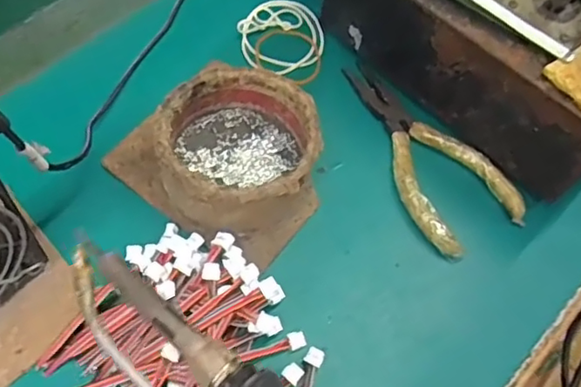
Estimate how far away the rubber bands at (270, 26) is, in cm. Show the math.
Edge pixels: (240, 42), (324, 42)
Real size across the view: about 5.5 cm
Apparent size = 324 - 240 = 84 px
Focal length: about 600 px
Depth = focal length * real size / apparent size = 600 * 5.5 / 84 = 39.3 cm
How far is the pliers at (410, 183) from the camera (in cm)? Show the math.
Edge pixels: (343, 70), (522, 224)
Real size across the view: about 13.7 cm
Apparent size = sqrt((522 - 343)^2 + (224 - 70)^2) = 236 px
Depth = focal length * real size / apparent size = 600 * 13.7 / 236 = 34.8 cm
